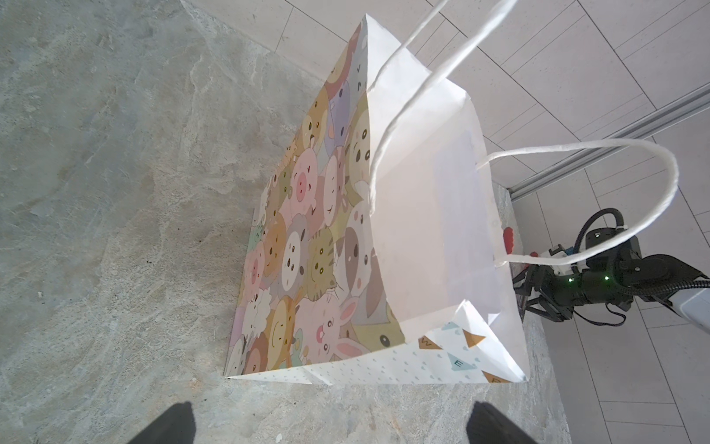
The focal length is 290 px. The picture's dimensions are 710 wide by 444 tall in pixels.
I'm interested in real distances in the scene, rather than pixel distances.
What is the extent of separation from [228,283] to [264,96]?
299 mm

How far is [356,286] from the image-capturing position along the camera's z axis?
14.7 cm

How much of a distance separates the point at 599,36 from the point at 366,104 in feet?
2.215

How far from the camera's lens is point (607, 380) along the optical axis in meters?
0.708

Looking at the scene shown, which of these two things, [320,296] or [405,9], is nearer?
[320,296]

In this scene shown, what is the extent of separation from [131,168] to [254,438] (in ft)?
1.035

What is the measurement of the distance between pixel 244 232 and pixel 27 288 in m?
0.207

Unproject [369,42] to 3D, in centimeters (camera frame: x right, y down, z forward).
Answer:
(0.8, -10.8, 20.3)

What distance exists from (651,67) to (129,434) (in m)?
1.012

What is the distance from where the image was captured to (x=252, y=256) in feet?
1.150

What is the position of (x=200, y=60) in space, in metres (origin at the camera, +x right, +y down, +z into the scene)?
(-0.232, -0.223, 0.441)

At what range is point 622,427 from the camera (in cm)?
66.4

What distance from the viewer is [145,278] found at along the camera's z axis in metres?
0.291

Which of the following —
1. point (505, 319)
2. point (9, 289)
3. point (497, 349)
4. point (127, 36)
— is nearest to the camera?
point (497, 349)

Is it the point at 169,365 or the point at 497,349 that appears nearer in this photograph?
the point at 497,349

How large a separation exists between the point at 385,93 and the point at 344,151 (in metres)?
0.044

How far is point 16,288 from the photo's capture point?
230 millimetres

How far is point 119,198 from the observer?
30.5cm

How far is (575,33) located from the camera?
0.612m

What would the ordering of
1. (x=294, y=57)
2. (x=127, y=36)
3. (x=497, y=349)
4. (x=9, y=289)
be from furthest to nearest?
1. (x=294, y=57)
2. (x=127, y=36)
3. (x=9, y=289)
4. (x=497, y=349)

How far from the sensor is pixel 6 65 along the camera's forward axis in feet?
0.953

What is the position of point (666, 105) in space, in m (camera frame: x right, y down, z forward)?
(0.685, -0.237, 0.735)
